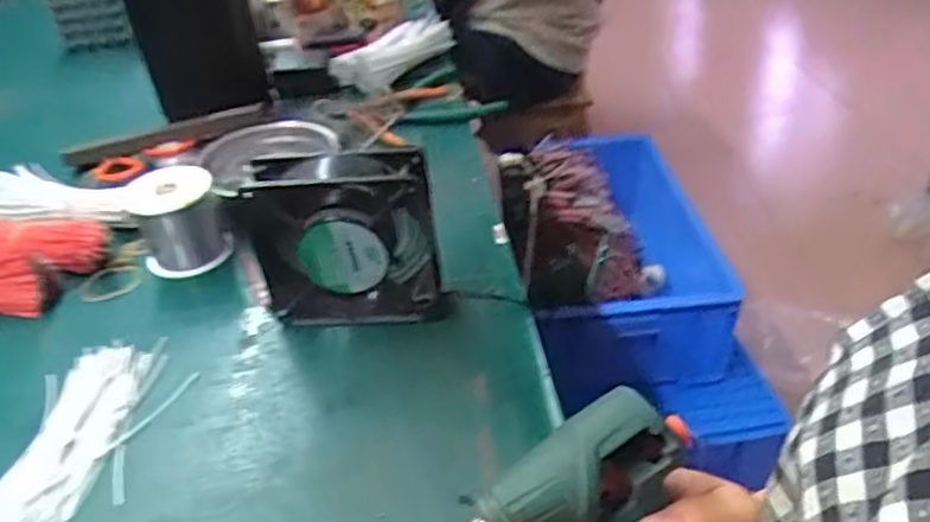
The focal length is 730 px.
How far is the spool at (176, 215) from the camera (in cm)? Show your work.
Endpoints: (159, 168), (195, 275)
True size ≈ 9.2 cm
Size in the image = √((195 - 159)² + (275 - 168)²) = 113 px
Depth = focal length × true size / size in the image = 730 × 9.2 / 113 = 59.4 cm
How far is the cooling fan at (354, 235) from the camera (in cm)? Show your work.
Endpoints: (235, 219), (434, 220)
True size ≈ 13.7 cm
Size in the image = √((434 - 235)² + (220 - 219)²) = 199 px
Depth = focal length × true size / size in the image = 730 × 13.7 / 199 = 50.3 cm
